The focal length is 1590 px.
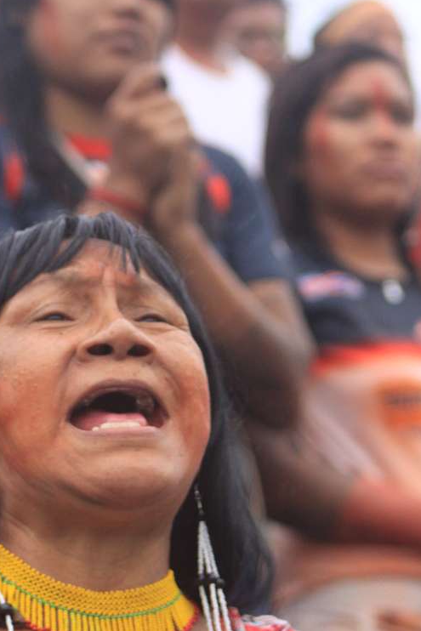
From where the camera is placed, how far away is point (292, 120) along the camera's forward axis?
14.6ft

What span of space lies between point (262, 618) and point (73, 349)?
1.80 feet

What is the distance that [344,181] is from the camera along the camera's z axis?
4.33 meters

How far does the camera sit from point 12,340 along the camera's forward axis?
2447 mm

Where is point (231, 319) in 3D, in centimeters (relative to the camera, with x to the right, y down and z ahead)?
(5, 1, 343)

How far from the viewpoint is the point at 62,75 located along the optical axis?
3969 millimetres

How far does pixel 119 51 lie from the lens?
4.00m

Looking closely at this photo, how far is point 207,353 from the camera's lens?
2.73 m

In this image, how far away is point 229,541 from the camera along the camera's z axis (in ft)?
8.72

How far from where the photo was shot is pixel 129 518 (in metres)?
2.36

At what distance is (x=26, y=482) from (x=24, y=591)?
0.16m

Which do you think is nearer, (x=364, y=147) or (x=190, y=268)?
(x=190, y=268)

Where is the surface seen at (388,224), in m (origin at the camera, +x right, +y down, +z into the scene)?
(0.48, -0.25, 4.37)

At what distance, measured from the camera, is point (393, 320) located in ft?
13.0

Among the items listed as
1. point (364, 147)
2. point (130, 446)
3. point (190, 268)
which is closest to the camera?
point (130, 446)

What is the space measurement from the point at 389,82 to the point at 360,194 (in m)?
0.38

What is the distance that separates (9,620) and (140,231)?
0.75 meters

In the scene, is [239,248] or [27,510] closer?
[27,510]

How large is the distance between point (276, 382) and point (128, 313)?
1.01 m

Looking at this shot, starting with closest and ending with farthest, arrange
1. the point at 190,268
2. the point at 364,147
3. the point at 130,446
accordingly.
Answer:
1. the point at 130,446
2. the point at 190,268
3. the point at 364,147

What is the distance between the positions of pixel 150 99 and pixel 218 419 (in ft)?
3.37

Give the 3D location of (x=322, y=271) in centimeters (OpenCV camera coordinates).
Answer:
(29, -11, 415)

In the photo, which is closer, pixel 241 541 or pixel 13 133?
pixel 241 541
